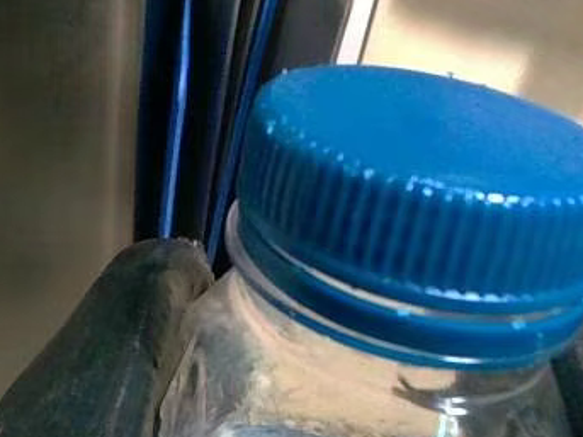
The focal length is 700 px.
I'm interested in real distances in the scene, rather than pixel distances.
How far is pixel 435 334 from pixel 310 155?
1.9 centimetres

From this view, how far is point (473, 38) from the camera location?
1.705 feet

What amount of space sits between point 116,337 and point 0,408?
1.3 cm

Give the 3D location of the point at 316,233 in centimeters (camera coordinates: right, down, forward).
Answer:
(0.2, 0.1, 5.9)

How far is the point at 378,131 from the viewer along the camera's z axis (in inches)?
2.36

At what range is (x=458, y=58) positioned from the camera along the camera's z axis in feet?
1.736

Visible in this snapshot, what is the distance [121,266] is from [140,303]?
0.050ft

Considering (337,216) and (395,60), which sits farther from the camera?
(395,60)

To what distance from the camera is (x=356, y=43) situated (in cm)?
51.8

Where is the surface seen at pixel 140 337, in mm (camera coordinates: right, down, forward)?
(-15, 12, 69)

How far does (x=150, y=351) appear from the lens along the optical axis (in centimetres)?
6.9

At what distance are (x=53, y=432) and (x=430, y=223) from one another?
0.037 m

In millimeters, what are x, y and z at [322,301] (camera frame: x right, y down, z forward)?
(3, 7, 62)

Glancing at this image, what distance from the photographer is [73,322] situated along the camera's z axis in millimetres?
76

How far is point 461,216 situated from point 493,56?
511 millimetres

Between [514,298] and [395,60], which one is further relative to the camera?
[395,60]

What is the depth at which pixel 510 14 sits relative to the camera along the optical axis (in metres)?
0.509

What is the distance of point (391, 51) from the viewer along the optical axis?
523 millimetres

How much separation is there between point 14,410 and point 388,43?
48.8 centimetres

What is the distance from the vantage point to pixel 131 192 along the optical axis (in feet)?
1.800
